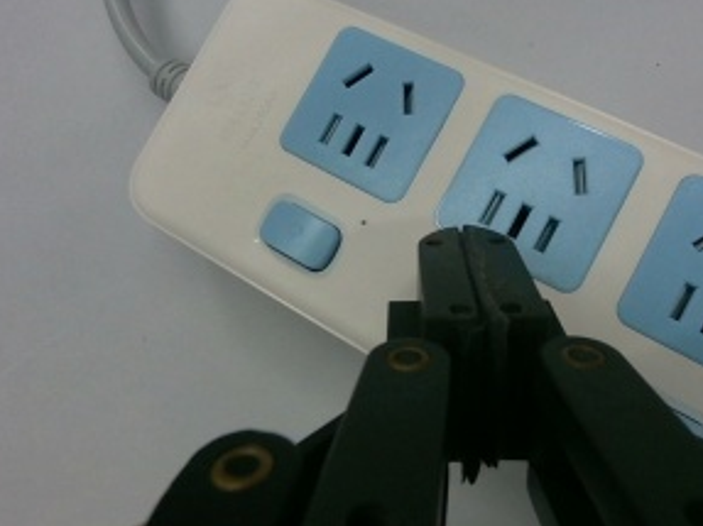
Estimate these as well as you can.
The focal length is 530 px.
What distance is the blue switch at [304, 236] from the camera at?
119 mm.
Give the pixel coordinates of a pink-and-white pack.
Not found.
